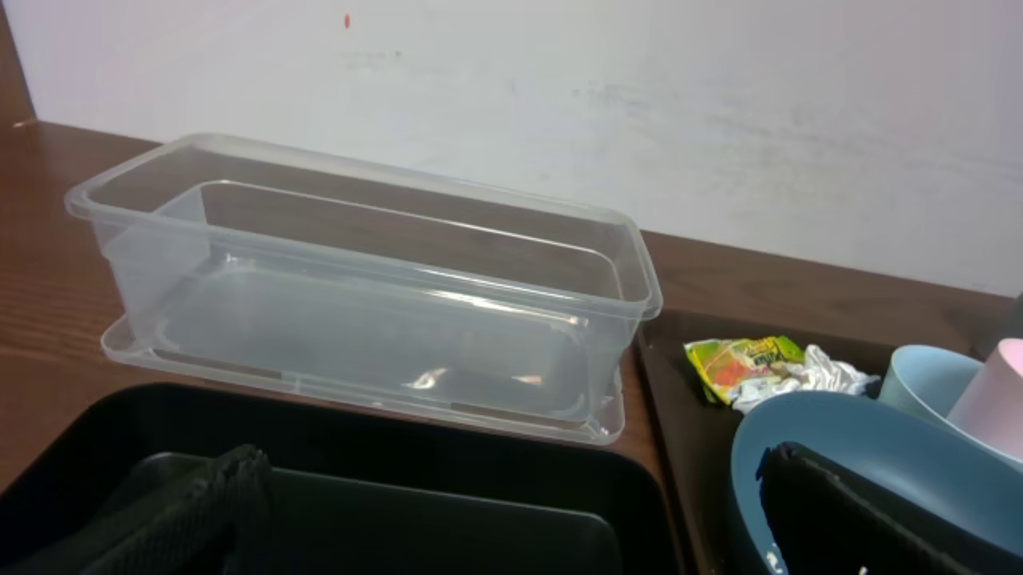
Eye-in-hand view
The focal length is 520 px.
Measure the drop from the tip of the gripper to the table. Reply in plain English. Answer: To bring its tips level with the table, the hand must descend 163mm.
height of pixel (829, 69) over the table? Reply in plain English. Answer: Relative to the table, the height of pixel (829, 69) is 208mm.
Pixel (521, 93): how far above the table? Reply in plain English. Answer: Pixel (521, 93) is 126mm above the table.
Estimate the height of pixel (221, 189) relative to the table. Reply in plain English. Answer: Pixel (221, 189) is 67mm above the table.
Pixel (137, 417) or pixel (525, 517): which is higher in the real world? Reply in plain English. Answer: The one that's higher is pixel (137, 417).
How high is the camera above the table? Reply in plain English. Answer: The camera is 242mm above the table.
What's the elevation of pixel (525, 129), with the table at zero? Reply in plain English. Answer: Measured up from the table, pixel (525, 129) is at 89mm.
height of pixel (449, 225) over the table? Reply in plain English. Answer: Relative to the table, the height of pixel (449, 225) is 68mm.
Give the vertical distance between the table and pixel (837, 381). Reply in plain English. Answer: Pixel (837, 381) is 27mm above the table.
